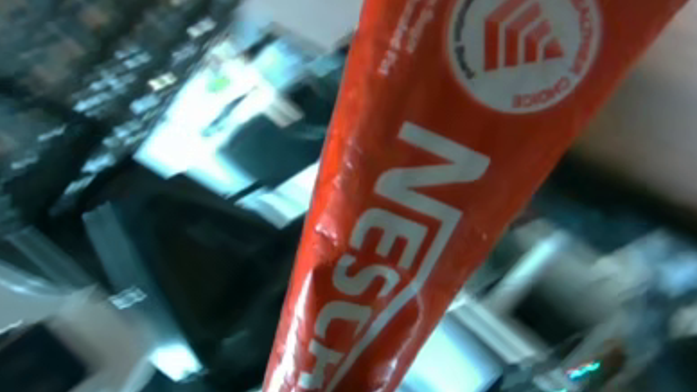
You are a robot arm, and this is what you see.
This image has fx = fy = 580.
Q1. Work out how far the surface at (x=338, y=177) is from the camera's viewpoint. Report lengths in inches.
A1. The distance from the camera to the surface at (x=338, y=177) is 2.5in.

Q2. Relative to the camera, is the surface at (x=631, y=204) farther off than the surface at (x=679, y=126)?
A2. Yep

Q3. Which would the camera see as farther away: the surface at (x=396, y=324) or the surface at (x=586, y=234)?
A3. Looking at the surface at (x=396, y=324) and the surface at (x=586, y=234), the one further back is the surface at (x=586, y=234).

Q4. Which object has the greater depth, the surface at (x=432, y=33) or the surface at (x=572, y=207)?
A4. Of the surface at (x=432, y=33) and the surface at (x=572, y=207), the more distant from the viewpoint is the surface at (x=572, y=207).

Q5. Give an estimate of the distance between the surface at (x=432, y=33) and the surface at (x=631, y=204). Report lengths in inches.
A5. The surface at (x=631, y=204) lies at a distance from the surface at (x=432, y=33) of about 11.6in.

